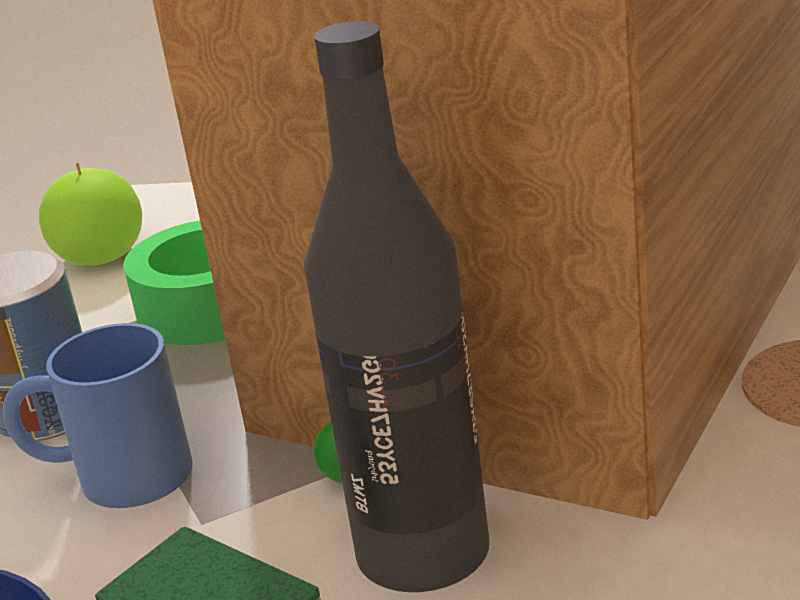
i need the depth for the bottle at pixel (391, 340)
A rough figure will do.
About 66 centimetres
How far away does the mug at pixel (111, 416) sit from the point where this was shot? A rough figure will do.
About 80 centimetres
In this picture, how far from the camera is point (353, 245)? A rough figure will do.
About 64 centimetres
